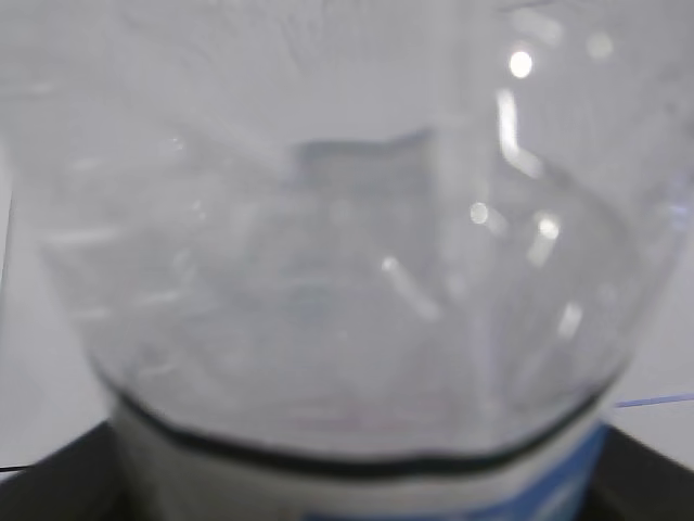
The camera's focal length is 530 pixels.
Is the gap between the camera and point (38,376) smaller than 100 cm?
yep
Checking: how far is point (69,368) from my camera right now? Roughly is fine. Tell me briefly.
47 cm from the camera.
How far is point (13,239) from point (38,376)? Roughly is fine. Tell me briefly.
13 cm or so.
If I'm looking through this camera, how far away is point (13,239)? Roughly is fine. Tell me briefly.
50 cm.
